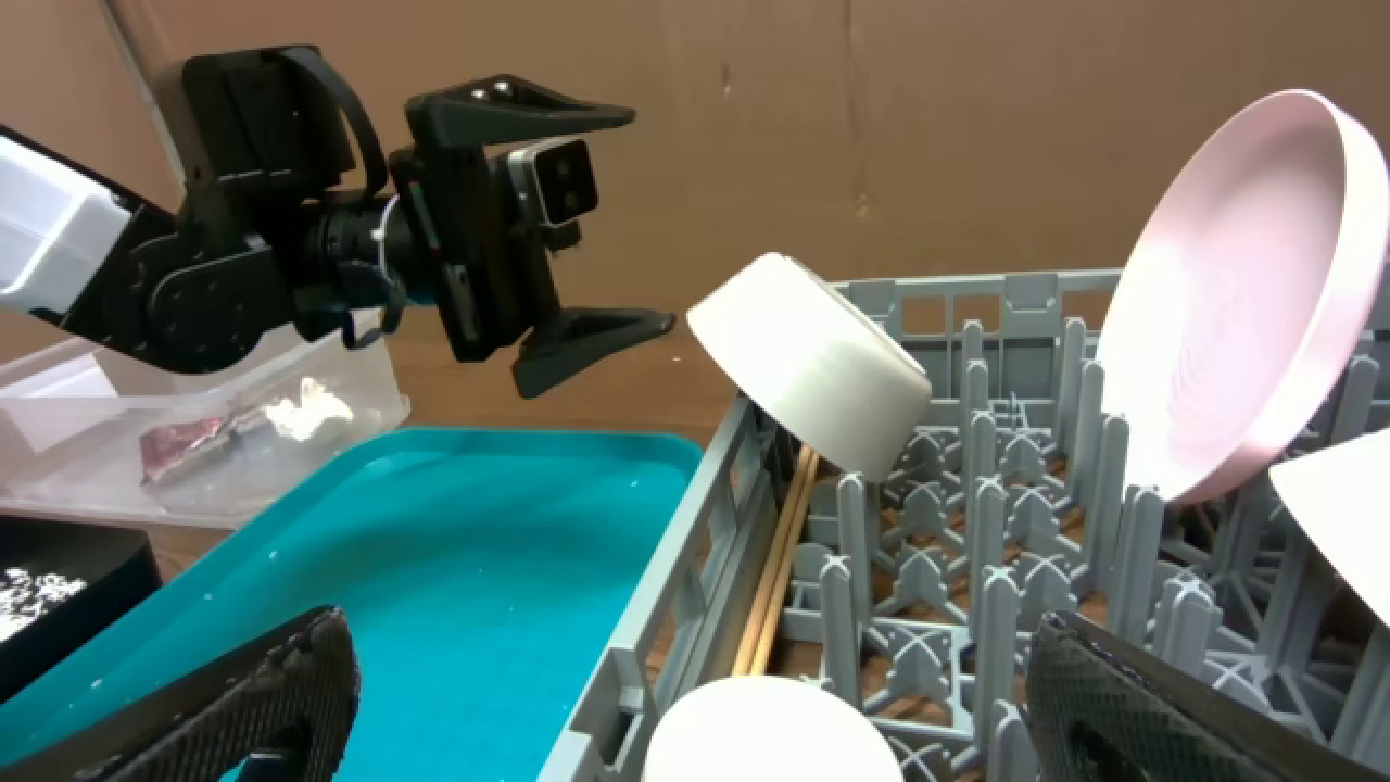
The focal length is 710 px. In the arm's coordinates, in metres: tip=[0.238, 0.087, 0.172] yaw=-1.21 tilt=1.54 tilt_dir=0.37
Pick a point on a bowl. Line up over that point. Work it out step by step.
Bowl: pixel (815, 359)
Where the gripper would land: below the image
Error right in the image ≈ 0.041 m
Error up in the image ≈ 0.180 m
Image right, in the arm's axes = (cos(yaw), sin(yaw)) = (cos(-1.21), sin(-1.21)) = (0.353, -0.936)
Image up, in the arm's axes = (-sin(yaw), cos(yaw)) = (0.936, 0.353)
Move = error right × image right + error up × image up = 0.041 × (0.353, -0.936) + 0.180 × (0.936, 0.353) = (0.183, 0.025) m
Goal = tip + move = (0.238, 0.087) + (0.183, 0.025) = (0.421, 0.112) m
Length of the move = √(0.183² + 0.025²) = 0.185 m
Already lined up (within 0.02 m)? 0.185 ≥ 0.02, so no
